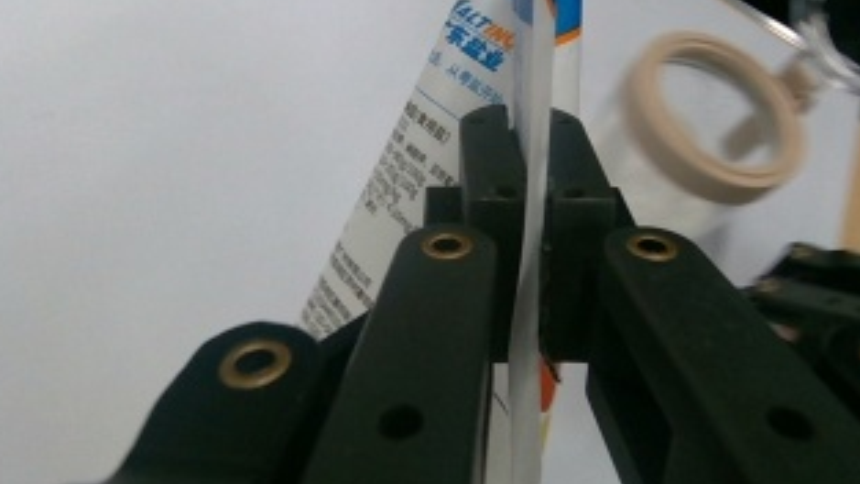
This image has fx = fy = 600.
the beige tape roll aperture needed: 3 inches
